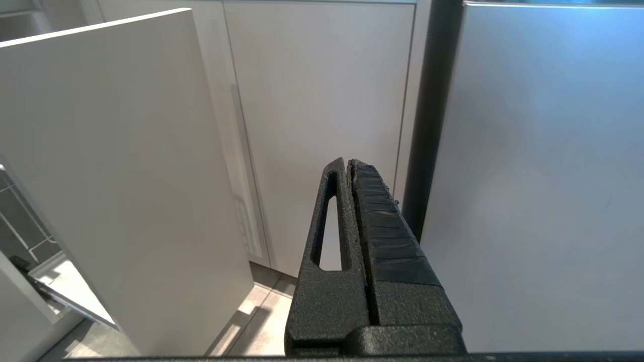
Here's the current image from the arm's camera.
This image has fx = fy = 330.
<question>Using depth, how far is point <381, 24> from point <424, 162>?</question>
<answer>218 mm</answer>
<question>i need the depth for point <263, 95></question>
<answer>596 mm</answer>
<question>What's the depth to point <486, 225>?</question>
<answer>457 mm</answer>
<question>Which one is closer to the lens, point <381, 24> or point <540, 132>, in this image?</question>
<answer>point <540, 132></answer>
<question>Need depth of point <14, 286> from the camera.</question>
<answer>690 mm</answer>
